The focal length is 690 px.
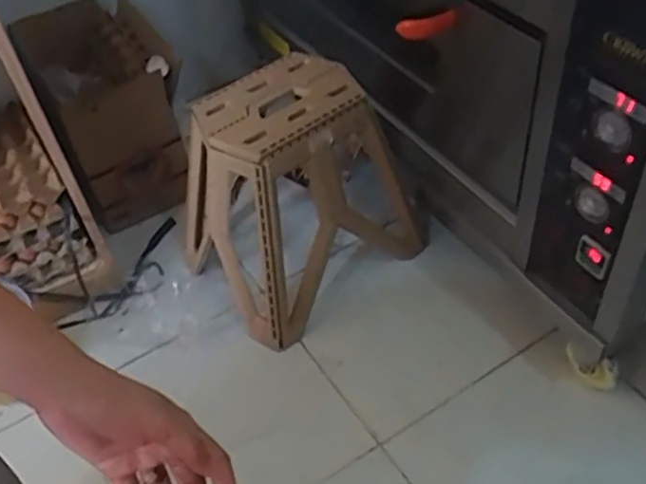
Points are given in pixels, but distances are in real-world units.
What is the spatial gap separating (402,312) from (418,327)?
0.044m

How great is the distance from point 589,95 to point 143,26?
97.2cm

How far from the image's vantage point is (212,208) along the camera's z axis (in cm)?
116.4

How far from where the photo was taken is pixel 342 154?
132.2 centimetres

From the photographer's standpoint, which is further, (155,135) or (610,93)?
(155,135)

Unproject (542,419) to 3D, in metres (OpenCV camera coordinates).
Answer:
(0.356, 0.289, 1.115)

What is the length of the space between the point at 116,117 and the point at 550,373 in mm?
931

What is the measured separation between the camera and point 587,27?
0.819 metres

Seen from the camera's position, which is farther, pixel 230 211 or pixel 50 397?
pixel 230 211

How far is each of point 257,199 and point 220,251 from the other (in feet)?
0.447

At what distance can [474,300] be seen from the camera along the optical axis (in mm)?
1224

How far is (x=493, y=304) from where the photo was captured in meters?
1.188

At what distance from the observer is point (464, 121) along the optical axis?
1.056 metres

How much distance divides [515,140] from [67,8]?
0.973 metres

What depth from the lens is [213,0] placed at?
155.8cm

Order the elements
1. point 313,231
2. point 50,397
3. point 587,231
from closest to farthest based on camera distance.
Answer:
point 50,397
point 587,231
point 313,231

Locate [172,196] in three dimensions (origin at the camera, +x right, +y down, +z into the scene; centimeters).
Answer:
(-29.4, -8.8, 133.8)

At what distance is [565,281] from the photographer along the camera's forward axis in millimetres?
994

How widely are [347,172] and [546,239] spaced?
0.468 meters

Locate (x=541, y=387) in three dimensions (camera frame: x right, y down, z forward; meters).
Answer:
(0.363, 0.242, 1.142)

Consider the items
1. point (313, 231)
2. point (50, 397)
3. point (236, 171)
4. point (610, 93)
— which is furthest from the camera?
point (313, 231)

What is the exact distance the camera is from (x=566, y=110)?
2.713 feet
